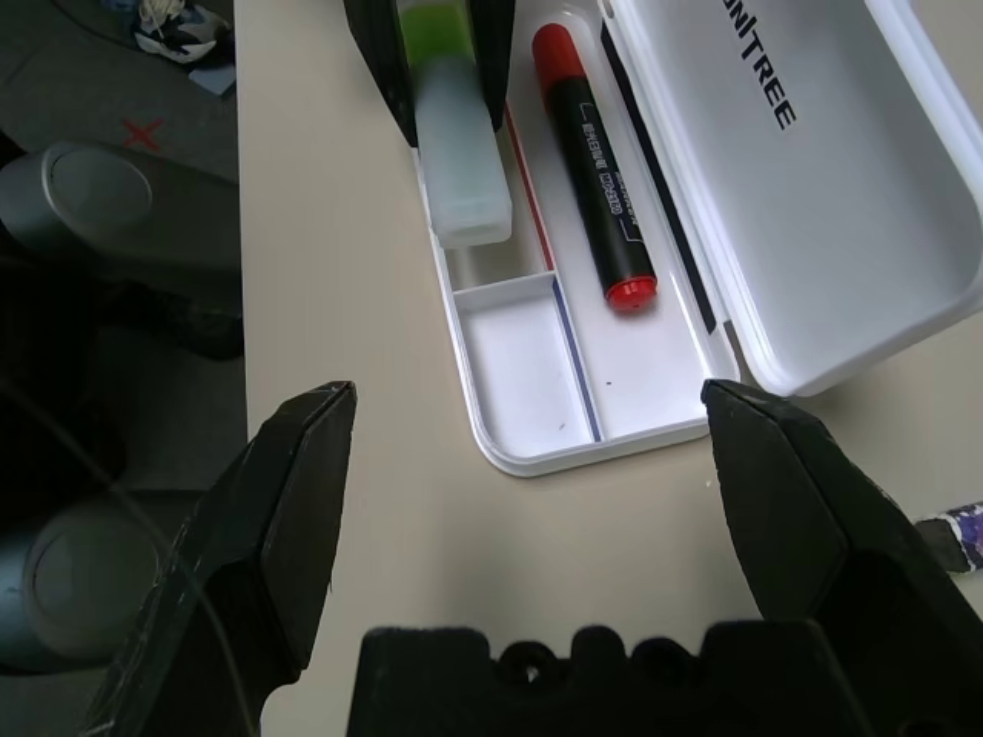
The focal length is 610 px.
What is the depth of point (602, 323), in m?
0.212
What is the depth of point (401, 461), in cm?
20.1
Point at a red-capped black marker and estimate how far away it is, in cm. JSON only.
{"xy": [625, 272], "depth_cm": 20.3}
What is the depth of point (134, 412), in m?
0.989
